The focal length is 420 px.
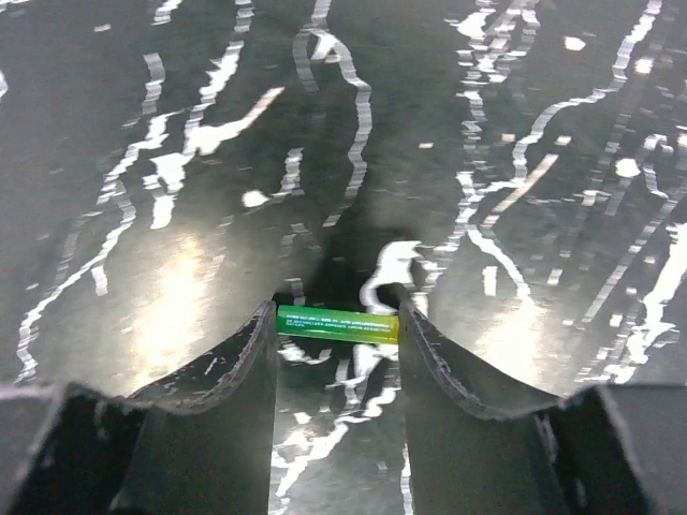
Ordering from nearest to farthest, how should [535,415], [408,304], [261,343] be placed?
[535,415] → [261,343] → [408,304]

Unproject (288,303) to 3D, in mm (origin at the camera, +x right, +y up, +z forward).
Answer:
(-22, -15, 154)

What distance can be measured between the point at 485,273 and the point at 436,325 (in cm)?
2.7

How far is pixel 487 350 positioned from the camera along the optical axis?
0.16 m

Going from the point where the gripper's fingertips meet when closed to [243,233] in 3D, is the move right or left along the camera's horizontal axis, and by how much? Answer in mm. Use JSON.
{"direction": "left", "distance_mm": 36}

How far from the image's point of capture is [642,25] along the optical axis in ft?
0.49

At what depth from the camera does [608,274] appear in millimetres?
157

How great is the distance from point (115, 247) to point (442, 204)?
11.9 cm

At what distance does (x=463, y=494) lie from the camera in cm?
7.2

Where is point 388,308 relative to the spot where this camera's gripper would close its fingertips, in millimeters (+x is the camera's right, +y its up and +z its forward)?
(17, 2, 6)

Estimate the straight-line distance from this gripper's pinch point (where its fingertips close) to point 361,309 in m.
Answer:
0.009

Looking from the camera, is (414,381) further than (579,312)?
No

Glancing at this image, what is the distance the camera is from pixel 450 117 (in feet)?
0.49

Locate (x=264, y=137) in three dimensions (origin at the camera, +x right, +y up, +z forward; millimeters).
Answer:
(-29, 44, 147)

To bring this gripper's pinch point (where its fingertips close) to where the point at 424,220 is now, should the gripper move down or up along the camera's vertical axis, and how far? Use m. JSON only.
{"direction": "up", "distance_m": 0.034}

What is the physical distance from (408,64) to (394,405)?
0.12 metres

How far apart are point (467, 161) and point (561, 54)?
50mm

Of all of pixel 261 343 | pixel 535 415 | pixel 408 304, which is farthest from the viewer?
pixel 408 304

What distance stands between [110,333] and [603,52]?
20.5cm

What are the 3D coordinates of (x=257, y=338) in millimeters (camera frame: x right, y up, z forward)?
(-24, -20, 110)

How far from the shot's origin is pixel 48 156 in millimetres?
145

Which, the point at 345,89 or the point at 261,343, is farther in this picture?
the point at 345,89

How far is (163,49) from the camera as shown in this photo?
14.3cm

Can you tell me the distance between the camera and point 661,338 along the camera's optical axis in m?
0.16

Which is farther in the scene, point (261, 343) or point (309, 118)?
point (309, 118)

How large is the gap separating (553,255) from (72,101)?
180 mm

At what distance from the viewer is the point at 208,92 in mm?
145
